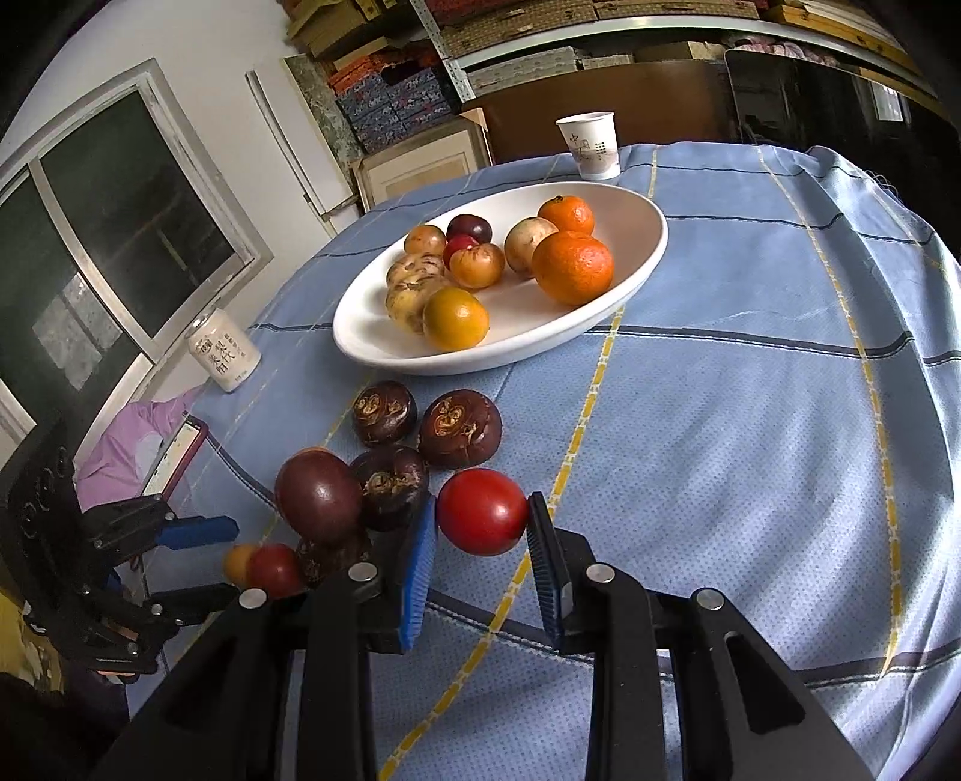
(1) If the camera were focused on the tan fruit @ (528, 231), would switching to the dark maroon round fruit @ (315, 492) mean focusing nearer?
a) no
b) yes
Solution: b
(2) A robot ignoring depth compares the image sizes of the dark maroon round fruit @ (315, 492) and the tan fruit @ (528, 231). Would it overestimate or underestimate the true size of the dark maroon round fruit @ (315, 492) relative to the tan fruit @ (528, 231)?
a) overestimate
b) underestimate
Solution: a
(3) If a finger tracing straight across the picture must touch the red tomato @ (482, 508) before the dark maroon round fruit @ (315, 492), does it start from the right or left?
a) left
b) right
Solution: b
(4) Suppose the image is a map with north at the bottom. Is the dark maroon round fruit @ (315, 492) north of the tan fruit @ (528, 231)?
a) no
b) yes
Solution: b
